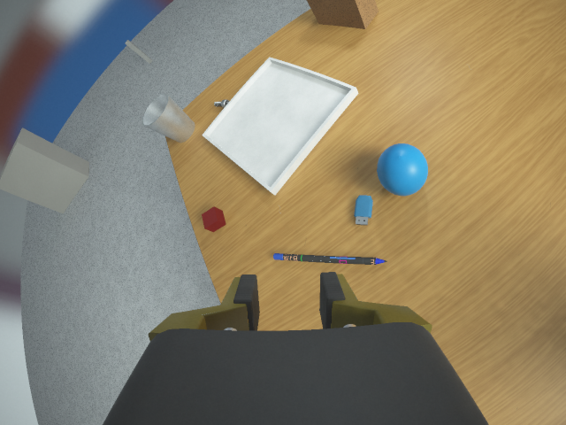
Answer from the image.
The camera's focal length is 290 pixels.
Find the depth of the plug seen at (x=363, y=210).
31.8 centimetres or so.
Tell me if the pen seen at (x=328, y=258) is nearer to the camera than 10 centimetres. Write 1 for yes and 0 for no.
0
Tell me the distance between the camera and the tray seen at (x=278, y=119).
The camera is 42.5 centimetres from the tray seen at (x=278, y=119).
I'm wondering how far the block seen at (x=213, y=219) is from point (x=180, y=129).
Straight line: 20.8 centimetres.
How much distance separates the camera from the bolt seen at (x=221, y=104)?
Close to 48.6 centimetres.
I want to know how far the block seen at (x=213, y=219) is from the camera.
39.9 centimetres, roughly.
Along the viewing direction, how far away is the ball seen at (x=402, y=169)?
26.3 centimetres or so.
